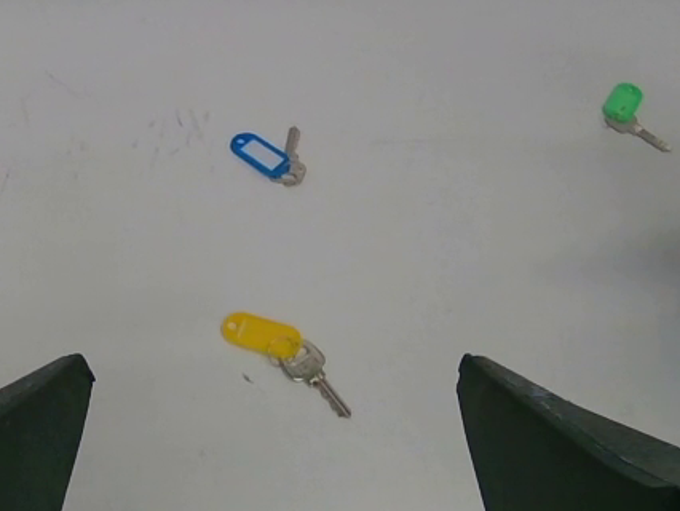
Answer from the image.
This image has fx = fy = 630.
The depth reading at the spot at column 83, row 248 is 0.383 m.
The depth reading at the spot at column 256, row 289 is 0.386 m.
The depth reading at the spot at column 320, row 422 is 0.347 m.
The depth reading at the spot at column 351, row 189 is 0.440 m.
